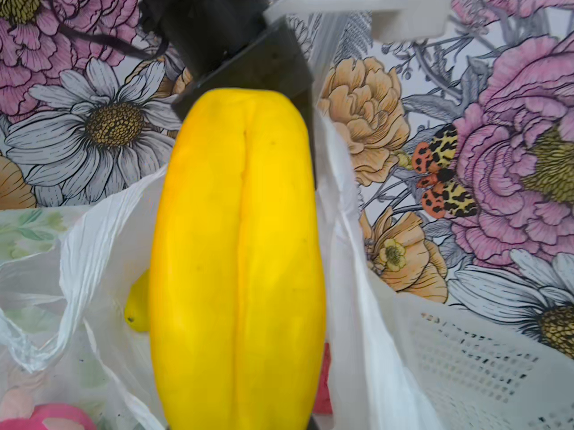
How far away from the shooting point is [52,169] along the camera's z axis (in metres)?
0.491

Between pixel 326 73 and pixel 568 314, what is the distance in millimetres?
610

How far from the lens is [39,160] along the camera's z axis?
1.547ft

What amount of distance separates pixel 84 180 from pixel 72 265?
436 mm

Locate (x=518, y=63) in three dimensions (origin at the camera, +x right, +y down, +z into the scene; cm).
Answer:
(33.9, -21.2, 52.1)

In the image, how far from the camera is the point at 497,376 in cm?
46.2

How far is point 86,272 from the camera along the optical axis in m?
0.191

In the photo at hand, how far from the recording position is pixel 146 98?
1.776 ft

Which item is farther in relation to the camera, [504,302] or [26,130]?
[504,302]

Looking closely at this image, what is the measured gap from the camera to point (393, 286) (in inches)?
26.78

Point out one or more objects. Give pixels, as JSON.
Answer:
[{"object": "small yellow fruit", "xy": [137, 309]}]

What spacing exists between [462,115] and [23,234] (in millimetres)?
740

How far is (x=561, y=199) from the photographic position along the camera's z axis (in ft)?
1.626

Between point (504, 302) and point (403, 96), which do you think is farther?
point (403, 96)

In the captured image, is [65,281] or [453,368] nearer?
[65,281]

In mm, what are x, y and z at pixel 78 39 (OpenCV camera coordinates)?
(-325, -256, 433)

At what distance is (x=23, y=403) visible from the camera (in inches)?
7.92

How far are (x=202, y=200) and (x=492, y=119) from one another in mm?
605
